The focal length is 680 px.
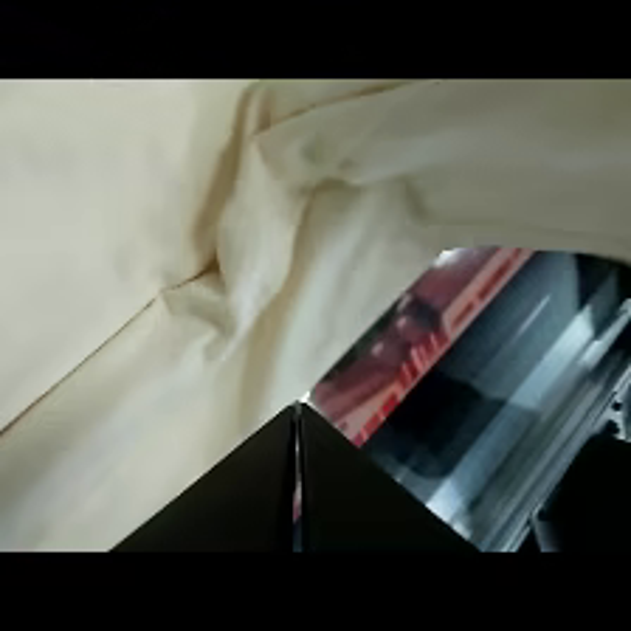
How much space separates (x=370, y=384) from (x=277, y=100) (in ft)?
0.586

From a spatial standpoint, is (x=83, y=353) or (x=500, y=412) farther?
(x=500, y=412)

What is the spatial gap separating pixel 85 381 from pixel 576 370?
0.437 m

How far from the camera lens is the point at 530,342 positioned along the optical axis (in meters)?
0.508

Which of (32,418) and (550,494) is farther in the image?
(550,494)

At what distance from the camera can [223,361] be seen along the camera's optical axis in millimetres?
308

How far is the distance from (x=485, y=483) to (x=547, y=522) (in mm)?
86

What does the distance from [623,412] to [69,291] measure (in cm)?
51.8

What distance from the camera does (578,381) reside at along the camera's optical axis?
577 millimetres

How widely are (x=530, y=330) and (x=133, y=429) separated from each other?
33.0 cm

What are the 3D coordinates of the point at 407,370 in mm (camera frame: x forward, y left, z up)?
(418, -70, -27)

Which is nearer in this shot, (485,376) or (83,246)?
(83,246)

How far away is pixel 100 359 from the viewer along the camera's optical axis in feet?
0.878

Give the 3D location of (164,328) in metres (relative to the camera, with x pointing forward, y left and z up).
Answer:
(0.284, 0.054, -0.001)

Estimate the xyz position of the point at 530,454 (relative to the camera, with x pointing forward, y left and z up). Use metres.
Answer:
(0.550, -0.193, -0.105)

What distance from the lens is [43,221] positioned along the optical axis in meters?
0.236

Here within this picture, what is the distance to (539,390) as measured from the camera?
53.0 cm

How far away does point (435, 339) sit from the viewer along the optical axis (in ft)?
1.406

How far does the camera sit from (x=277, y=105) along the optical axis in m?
0.287

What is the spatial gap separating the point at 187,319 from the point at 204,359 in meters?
0.020

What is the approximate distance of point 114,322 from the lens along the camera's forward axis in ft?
0.870
